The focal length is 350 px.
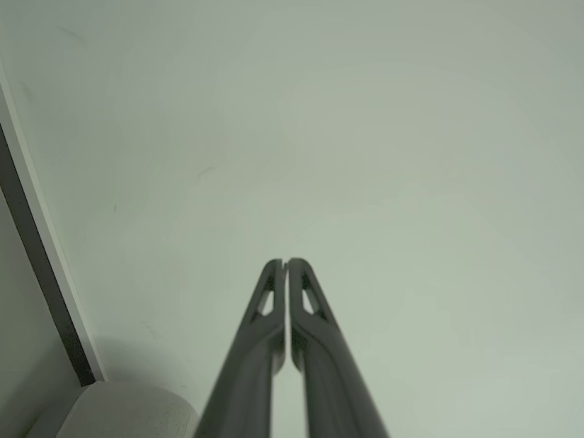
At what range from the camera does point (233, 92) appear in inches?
21.31

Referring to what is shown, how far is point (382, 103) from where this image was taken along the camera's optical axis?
1.825 ft

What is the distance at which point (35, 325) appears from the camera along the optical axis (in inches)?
26.08

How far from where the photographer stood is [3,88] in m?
0.52

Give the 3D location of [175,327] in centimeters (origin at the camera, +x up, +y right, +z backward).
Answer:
(-24.2, -25.8, -74.1)

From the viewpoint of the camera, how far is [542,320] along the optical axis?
0.74 meters

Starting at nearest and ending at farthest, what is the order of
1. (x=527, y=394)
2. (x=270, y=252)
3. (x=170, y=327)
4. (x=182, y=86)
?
(x=182, y=86) < (x=270, y=252) < (x=170, y=327) < (x=527, y=394)

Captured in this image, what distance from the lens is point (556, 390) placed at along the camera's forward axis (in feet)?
2.71

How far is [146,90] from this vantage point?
0.54m

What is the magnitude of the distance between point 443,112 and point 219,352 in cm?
66.4

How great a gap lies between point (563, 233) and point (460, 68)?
38.0cm

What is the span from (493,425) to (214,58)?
1091mm

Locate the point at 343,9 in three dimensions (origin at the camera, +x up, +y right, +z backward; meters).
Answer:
(0.294, 0.073, -0.500)

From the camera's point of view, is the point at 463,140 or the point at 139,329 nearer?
the point at 463,140

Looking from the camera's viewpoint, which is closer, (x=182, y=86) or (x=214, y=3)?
(x=214, y=3)

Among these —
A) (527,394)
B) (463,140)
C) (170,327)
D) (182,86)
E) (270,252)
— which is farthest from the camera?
(527,394)

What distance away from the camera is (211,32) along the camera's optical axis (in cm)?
50.6

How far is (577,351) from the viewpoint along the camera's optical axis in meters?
0.77

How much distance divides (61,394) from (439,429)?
954 millimetres

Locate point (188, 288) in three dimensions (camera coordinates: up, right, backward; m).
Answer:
(-0.143, -0.212, -0.697)

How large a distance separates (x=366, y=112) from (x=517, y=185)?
30.5 centimetres

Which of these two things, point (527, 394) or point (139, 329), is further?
point (527, 394)

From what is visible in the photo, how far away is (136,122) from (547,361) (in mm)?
1005
